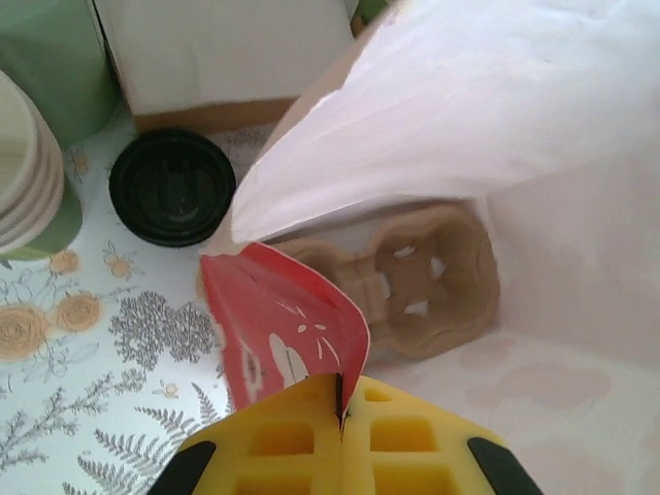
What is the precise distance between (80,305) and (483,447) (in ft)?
1.052

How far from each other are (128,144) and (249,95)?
0.098 meters

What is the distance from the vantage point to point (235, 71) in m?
0.312

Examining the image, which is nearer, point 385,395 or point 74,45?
point 385,395

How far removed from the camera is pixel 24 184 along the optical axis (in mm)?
170

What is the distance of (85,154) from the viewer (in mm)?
317

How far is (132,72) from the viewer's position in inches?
11.83

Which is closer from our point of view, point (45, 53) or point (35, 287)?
point (45, 53)

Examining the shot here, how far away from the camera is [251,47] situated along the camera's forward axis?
32.1 centimetres

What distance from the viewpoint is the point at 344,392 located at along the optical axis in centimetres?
7.9

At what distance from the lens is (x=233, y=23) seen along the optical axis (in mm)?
322

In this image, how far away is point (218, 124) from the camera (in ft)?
1.113

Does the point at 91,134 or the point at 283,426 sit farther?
the point at 91,134

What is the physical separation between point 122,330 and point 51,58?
0.623 feet

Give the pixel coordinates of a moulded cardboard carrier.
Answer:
(413, 284)

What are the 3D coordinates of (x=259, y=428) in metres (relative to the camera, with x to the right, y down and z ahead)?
(-0.013, 0.032, 0.070)

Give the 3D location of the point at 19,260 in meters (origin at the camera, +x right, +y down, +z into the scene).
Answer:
(-0.227, 0.009, 0.287)

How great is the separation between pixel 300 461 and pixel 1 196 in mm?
177
